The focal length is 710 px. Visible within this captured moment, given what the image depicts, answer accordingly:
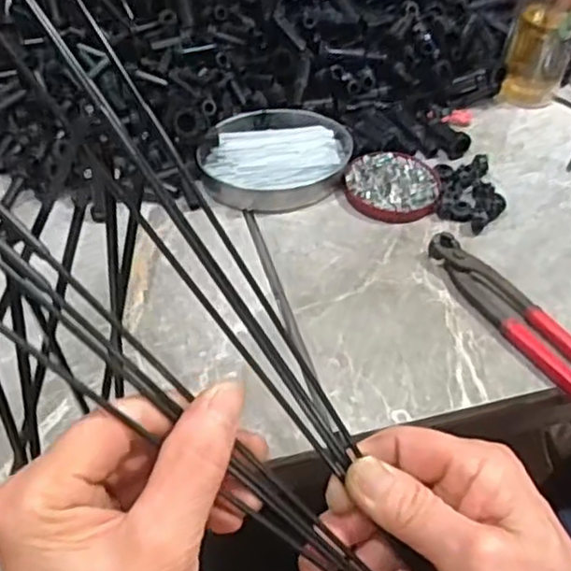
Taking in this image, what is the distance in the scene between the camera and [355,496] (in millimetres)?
279

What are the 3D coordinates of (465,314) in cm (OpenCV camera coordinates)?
(13.5, 2.2, 52.7)

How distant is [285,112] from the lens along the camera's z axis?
2.122ft

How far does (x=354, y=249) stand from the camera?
0.571 metres

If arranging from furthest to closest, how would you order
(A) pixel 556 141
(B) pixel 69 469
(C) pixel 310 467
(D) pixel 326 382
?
(A) pixel 556 141
(D) pixel 326 382
(C) pixel 310 467
(B) pixel 69 469

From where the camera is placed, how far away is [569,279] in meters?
0.555

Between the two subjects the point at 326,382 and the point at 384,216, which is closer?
the point at 326,382

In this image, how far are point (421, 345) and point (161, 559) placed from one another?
31.7 cm

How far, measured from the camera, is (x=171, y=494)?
0.230m

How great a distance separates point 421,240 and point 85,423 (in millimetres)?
397

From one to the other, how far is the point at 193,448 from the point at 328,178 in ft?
1.350

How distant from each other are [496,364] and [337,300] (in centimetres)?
12.3

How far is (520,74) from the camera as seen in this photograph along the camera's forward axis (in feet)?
2.393

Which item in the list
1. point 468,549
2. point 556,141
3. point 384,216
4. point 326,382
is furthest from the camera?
point 556,141

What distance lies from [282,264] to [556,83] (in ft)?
1.235

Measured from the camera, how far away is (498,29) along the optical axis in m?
0.758

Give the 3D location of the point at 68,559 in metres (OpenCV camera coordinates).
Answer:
(-0.068, 0.086, 0.219)

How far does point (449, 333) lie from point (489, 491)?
0.251 meters

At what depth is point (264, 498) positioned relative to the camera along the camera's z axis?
0.870 ft

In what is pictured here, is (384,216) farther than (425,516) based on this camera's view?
Yes

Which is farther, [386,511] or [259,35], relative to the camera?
[259,35]

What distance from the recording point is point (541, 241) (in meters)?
0.584

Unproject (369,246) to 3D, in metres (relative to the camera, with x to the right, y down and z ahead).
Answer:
(0.068, -0.032, 0.575)
